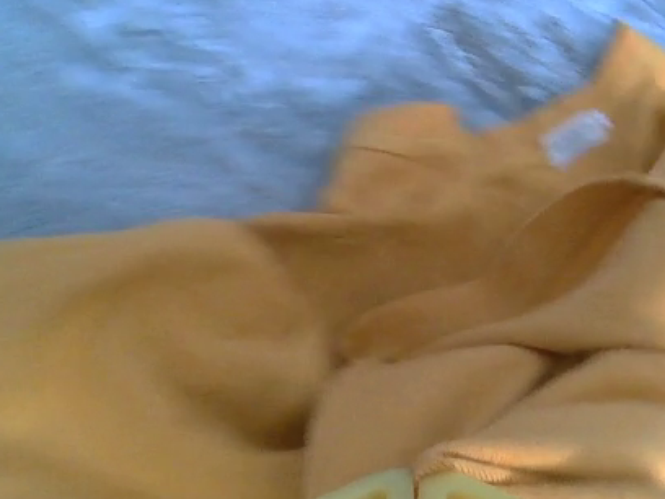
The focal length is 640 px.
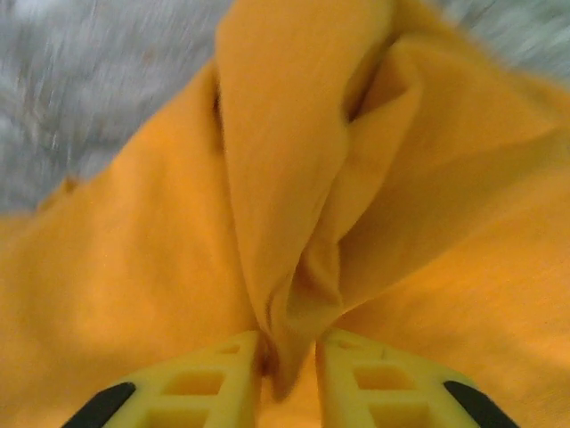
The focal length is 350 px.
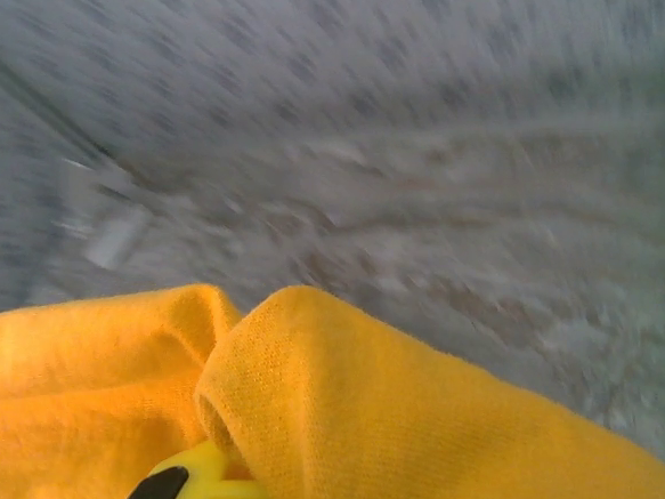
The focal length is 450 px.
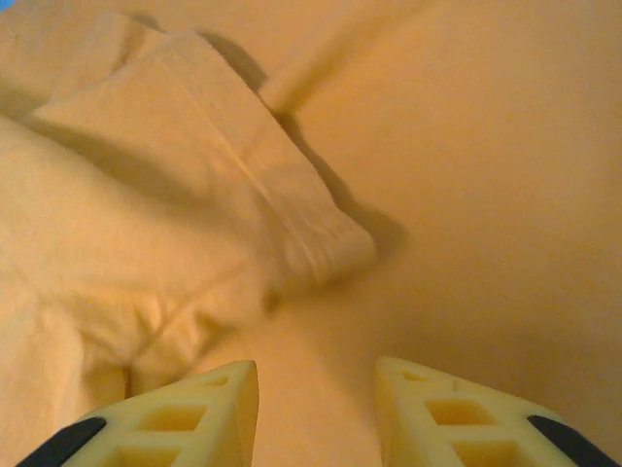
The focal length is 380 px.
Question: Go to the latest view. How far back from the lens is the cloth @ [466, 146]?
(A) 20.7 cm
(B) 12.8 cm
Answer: B

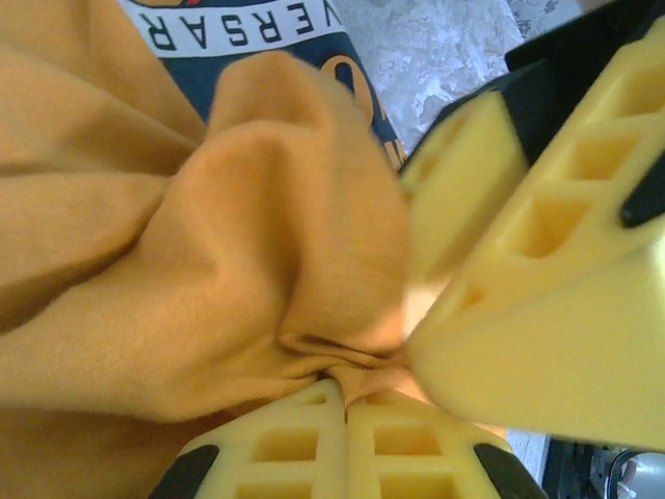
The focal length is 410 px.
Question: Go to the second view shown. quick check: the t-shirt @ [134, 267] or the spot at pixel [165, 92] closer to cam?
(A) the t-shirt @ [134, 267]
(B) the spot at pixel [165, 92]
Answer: A

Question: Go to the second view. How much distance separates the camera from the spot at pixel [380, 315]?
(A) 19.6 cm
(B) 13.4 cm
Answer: B

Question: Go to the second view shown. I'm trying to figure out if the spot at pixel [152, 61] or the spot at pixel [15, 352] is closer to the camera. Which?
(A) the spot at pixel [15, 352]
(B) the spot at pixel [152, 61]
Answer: A

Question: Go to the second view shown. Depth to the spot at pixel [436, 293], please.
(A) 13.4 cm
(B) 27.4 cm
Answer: A

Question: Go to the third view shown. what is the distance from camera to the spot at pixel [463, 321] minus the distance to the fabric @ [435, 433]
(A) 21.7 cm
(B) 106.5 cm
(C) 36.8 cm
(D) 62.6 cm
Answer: C

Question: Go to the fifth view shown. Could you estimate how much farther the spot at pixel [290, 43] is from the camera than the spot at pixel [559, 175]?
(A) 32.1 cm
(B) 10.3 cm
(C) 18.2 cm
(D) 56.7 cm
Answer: B

